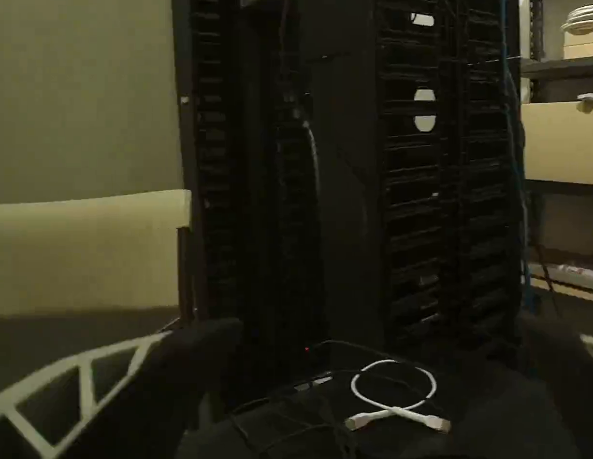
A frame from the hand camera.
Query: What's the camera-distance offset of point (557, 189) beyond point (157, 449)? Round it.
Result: 124 centimetres
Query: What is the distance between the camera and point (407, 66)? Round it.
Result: 57 centimetres
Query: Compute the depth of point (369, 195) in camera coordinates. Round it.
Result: 59 centimetres
